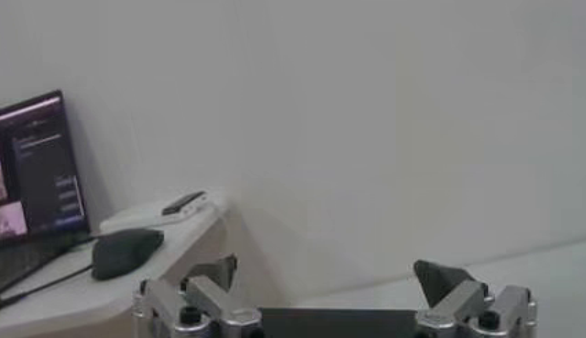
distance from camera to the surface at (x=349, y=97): 694 mm
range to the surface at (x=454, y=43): 644 mm
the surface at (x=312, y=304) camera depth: 754 mm
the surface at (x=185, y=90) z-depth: 751 mm
